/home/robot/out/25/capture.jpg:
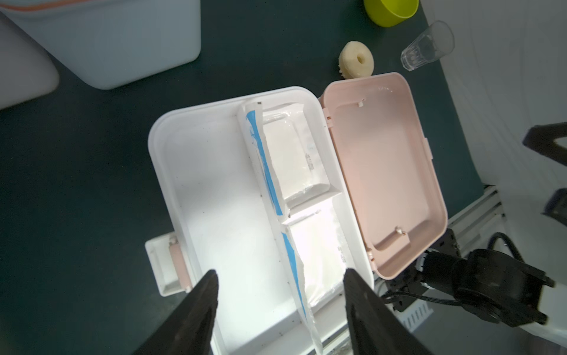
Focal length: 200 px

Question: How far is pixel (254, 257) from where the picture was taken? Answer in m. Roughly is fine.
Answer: 0.19 m

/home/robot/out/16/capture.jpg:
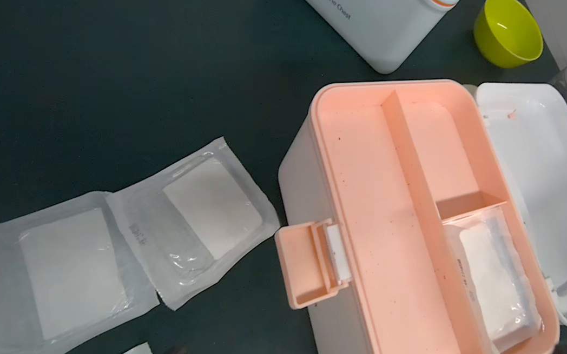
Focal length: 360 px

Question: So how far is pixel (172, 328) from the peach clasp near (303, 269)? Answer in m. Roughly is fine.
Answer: 0.14 m

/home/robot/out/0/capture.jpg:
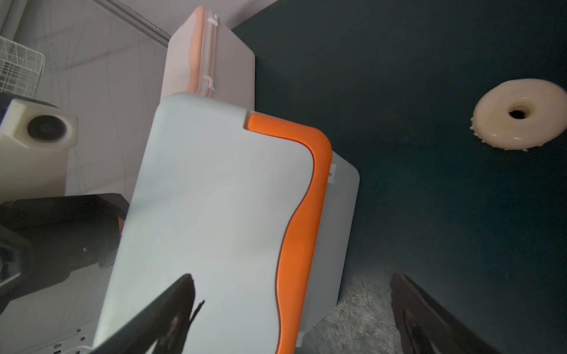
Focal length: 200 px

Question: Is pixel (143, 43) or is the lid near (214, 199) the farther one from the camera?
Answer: pixel (143, 43)

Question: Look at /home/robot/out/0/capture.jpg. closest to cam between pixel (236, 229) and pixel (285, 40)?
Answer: pixel (236, 229)

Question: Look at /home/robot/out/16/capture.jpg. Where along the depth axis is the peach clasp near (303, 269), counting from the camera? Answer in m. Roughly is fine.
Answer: 0.23 m

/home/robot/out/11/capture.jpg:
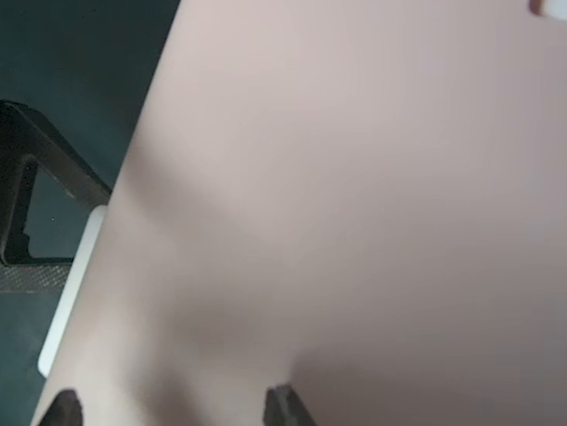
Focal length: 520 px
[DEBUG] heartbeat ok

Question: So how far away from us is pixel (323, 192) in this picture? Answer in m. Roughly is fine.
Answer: 0.11 m

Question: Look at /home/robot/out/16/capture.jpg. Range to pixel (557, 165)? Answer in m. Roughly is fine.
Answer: 0.34 m

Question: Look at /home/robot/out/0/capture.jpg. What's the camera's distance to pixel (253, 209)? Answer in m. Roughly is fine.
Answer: 0.17 m

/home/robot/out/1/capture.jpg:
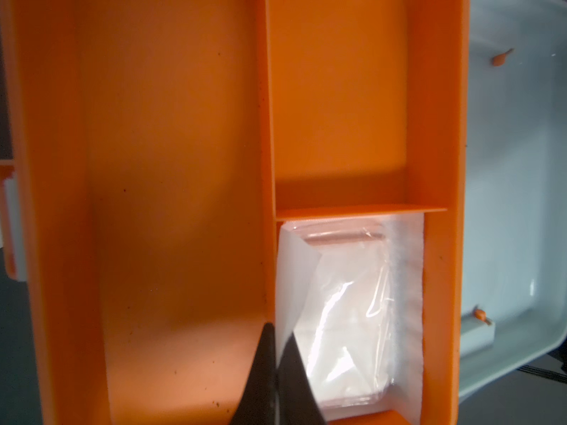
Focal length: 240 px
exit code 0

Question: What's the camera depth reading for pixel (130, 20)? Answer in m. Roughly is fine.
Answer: 0.09 m

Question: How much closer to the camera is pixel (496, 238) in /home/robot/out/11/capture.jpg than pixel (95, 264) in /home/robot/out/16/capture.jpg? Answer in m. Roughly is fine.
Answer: 0.21 m

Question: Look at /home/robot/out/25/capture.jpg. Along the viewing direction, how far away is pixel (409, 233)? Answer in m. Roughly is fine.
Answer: 0.27 m

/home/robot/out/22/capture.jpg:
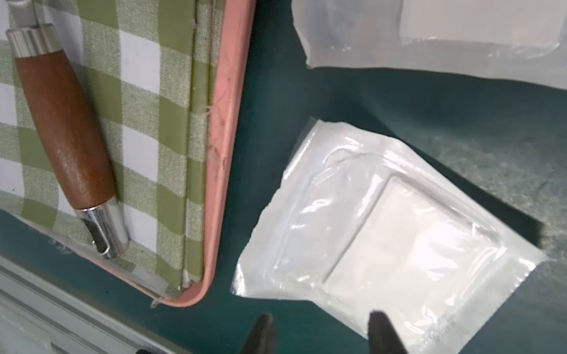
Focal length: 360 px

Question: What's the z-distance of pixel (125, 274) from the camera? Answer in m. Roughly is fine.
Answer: 0.24 m

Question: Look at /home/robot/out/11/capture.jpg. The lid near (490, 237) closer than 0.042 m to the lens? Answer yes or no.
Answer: no

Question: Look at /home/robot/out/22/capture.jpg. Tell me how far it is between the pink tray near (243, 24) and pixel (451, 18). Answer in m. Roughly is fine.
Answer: 0.08 m

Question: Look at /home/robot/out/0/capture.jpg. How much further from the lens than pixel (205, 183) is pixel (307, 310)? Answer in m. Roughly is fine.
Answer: 0.04 m

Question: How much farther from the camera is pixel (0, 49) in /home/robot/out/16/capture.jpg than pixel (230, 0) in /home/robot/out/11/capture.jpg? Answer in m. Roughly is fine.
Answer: 0.24 m

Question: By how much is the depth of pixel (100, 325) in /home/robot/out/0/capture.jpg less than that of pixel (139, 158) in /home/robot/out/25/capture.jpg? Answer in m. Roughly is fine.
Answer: 0.08 m

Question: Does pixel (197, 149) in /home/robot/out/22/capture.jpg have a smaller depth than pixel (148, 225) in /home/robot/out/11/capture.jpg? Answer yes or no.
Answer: no

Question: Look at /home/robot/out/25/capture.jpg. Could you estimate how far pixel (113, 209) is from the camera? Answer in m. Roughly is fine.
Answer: 0.24 m

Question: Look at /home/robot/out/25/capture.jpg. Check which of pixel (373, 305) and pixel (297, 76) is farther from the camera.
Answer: pixel (297, 76)

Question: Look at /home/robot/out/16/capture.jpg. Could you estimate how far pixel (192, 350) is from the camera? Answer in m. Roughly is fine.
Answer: 0.31 m

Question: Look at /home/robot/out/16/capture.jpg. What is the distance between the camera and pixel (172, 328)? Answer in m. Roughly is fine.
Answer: 0.31 m

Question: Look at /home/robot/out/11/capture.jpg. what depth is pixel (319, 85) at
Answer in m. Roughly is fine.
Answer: 0.11 m

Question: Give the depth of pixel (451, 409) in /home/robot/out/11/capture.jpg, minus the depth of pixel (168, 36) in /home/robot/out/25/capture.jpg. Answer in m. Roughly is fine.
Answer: -0.11 m

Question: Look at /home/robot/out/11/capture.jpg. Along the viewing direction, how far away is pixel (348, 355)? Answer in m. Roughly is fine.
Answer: 0.11 m

